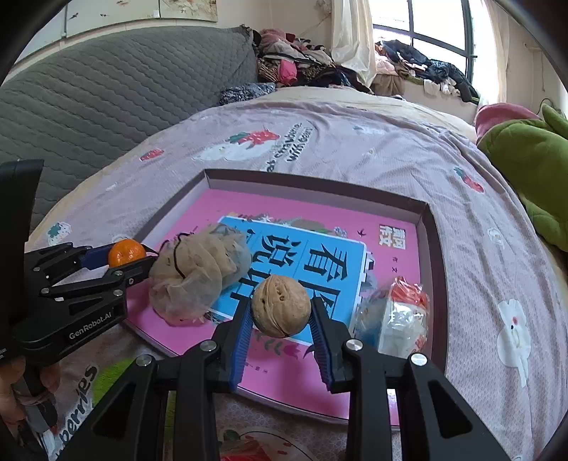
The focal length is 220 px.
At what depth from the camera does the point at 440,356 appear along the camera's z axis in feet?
0.344

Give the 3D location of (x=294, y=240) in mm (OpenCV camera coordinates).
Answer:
(12, -7, 219)

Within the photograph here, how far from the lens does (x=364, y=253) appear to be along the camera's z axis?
202mm

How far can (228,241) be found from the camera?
0.169m

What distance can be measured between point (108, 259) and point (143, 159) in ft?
1.352

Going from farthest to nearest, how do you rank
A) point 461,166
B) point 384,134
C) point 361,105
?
point 361,105, point 384,134, point 461,166

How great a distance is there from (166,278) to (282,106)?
68.5 cm

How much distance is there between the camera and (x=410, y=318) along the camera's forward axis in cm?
10.5

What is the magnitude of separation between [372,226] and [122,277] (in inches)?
9.41

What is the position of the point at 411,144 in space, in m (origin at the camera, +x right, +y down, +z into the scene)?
(0.286, -0.229, 0.378)

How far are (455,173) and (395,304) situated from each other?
363 mm

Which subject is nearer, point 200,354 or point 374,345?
point 200,354

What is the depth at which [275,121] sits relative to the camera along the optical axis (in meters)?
0.500

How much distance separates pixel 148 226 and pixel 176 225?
3.8cm

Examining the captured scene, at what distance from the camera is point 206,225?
0.816ft

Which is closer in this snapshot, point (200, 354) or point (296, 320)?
point (200, 354)

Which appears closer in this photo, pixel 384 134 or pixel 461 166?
pixel 461 166

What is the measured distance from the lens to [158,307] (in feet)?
0.525

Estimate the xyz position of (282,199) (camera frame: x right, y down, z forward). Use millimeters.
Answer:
(1, -61, 267)

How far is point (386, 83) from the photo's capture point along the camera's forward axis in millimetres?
1607

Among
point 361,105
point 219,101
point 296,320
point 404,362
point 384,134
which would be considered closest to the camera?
point 404,362

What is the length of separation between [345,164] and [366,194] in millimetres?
121

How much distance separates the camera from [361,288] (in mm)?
177
